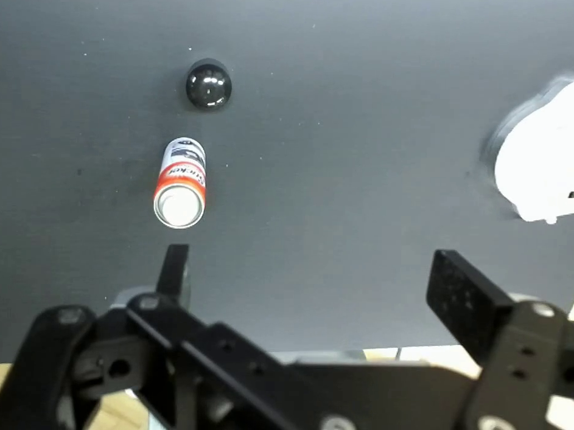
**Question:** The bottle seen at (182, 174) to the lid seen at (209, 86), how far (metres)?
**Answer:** It comes to 0.109 m.

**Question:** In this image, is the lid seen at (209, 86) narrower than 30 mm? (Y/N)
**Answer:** N

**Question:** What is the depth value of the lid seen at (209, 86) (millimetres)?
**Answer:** It's 493 mm away.

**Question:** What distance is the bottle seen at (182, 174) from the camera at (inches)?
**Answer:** About 18.1 in.

